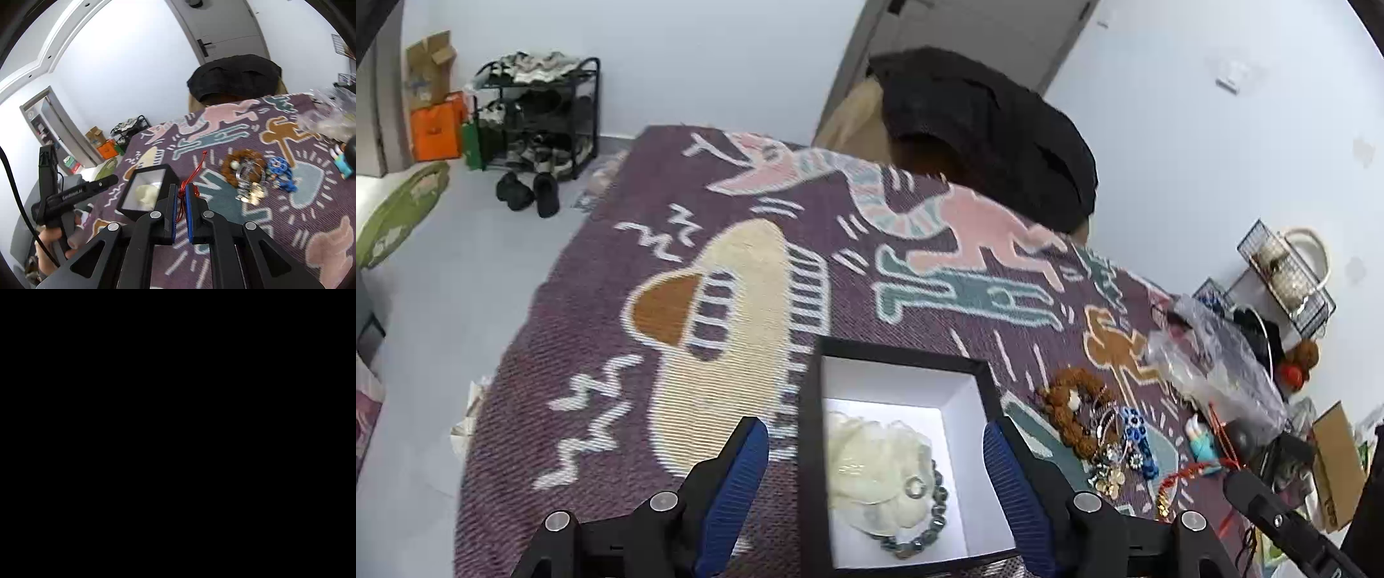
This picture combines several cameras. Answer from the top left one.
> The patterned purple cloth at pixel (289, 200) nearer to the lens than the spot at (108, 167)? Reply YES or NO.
YES
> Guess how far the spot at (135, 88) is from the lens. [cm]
Approximately 165.2 cm
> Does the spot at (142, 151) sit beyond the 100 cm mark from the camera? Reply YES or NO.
NO
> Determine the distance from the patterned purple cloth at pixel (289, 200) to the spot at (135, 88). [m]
Approximately 1.936 m
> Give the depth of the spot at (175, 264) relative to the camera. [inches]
Approximately 6.8 in
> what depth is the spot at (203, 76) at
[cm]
Approximately 59.0 cm
